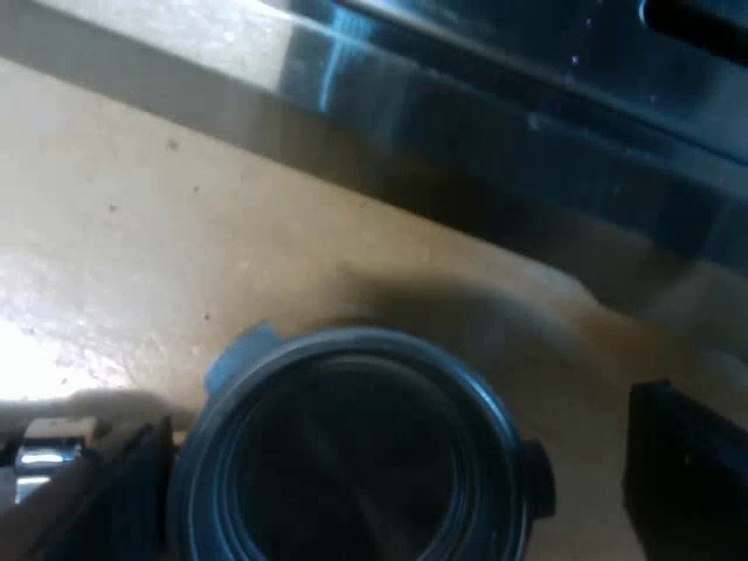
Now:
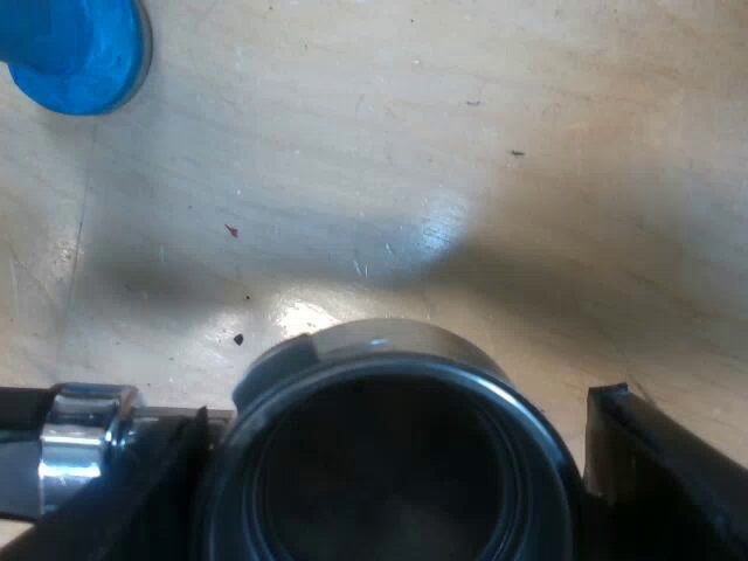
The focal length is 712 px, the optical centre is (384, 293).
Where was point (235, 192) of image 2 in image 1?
out of view
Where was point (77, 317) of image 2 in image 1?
out of view
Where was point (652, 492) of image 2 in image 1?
on the gripper
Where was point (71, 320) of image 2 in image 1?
out of view
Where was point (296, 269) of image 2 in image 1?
out of view
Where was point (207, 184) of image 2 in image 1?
out of view
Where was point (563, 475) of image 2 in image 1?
on the gripper
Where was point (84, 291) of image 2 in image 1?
out of view
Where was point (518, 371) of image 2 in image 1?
out of view
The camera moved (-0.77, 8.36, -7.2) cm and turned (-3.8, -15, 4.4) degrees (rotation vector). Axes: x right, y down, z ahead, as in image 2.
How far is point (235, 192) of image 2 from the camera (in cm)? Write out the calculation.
In image 1: out of view, so can't triangulate
Depth by eye ≈ 24.9 cm
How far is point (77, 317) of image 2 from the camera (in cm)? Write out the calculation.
In image 1: out of view, so can't triangulate
Depth by eye ≈ 26.7 cm
